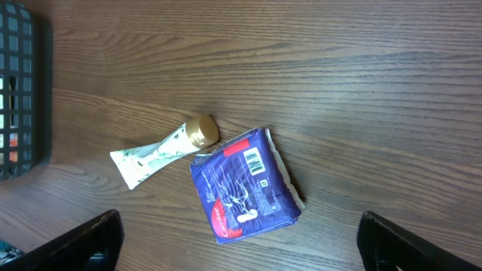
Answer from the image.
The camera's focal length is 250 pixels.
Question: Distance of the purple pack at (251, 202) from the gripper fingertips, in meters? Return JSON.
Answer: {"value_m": 0.226}

